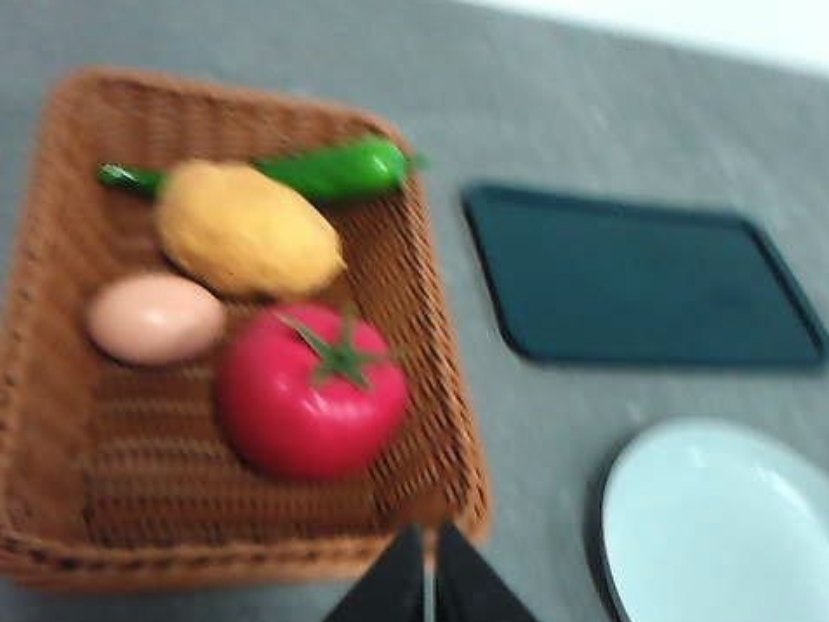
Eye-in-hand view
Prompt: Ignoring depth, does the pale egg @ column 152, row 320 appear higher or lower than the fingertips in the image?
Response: In the image, the pale egg @ column 152, row 320 appears higher than the fingertips.

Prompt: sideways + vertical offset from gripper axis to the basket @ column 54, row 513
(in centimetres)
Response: Aligning the claw with the basket @ column 54, row 513 in the gripper's frame takes 14.9 cm to the left and 9.6 cm down.

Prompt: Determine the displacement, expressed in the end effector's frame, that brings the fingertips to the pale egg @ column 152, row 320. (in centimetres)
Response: You'd move 12.7 cm to the left, 3.9 cm down and 23.5 cm forward.

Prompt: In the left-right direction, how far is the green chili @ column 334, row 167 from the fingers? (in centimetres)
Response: Just about 5.4 cm to the left.

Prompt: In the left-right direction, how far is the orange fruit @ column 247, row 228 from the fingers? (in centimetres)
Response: Just about 9.0 cm to the left.

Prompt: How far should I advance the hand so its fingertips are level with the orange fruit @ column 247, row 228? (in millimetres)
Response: 277 mm.

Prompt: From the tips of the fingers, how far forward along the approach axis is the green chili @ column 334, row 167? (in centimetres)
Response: Estimated 34.3 cm.

